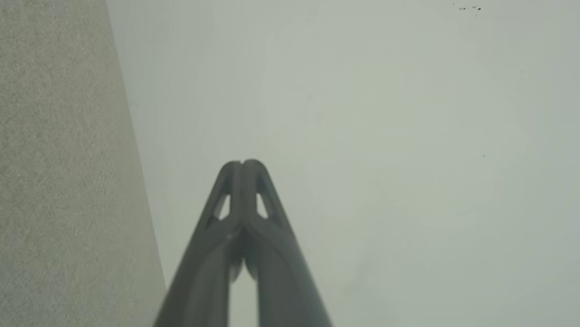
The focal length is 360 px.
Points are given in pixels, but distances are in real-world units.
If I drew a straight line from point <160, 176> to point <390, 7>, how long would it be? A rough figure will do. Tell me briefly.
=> roughly 540 mm
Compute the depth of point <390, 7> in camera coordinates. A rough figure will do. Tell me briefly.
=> 577 mm from the camera.
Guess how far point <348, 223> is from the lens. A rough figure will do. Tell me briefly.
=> Approximately 862 mm.
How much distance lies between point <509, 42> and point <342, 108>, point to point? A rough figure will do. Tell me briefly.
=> They're about 300 mm apart.
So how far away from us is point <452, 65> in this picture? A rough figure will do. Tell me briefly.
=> 647 mm.
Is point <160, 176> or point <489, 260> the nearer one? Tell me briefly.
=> Going with point <160, 176>.
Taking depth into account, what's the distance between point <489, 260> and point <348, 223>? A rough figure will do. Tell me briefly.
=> About 349 mm, straight-line.
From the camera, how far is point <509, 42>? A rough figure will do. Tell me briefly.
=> Estimated at 630 mm.
